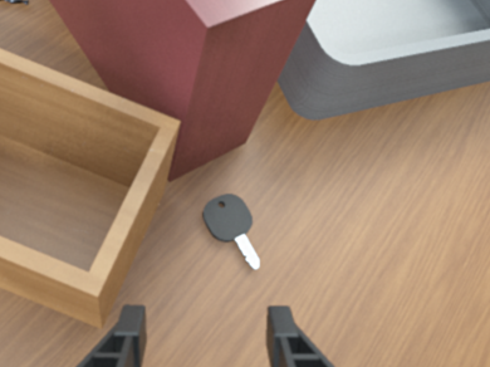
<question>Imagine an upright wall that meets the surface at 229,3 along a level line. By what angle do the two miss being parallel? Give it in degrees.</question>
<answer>90</answer>
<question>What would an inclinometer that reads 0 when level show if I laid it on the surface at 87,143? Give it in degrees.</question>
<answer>90</answer>
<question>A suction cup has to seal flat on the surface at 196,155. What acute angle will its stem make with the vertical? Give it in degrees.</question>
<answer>90</answer>
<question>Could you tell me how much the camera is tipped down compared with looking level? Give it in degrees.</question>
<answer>60</answer>
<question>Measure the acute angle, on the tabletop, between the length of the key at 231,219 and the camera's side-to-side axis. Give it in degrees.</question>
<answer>60</answer>
